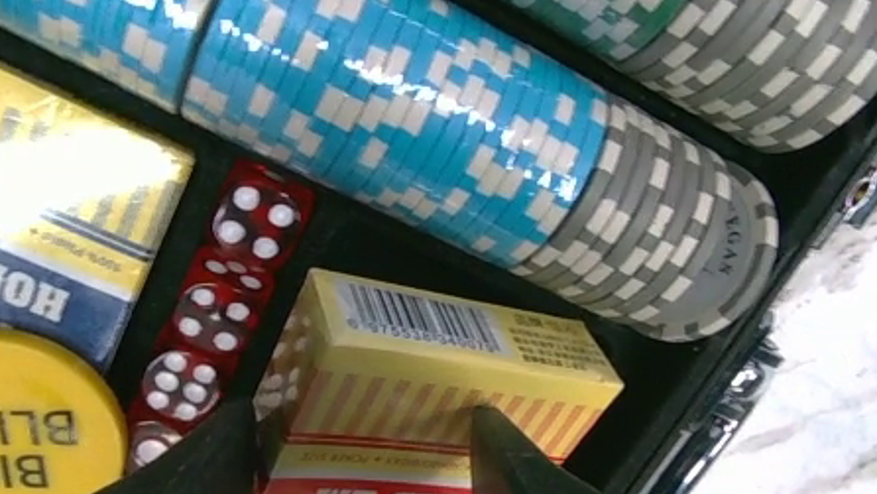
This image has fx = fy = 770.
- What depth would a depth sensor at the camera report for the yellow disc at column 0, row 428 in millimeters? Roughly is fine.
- About 159 millimeters
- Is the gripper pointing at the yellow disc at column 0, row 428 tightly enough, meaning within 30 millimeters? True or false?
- False
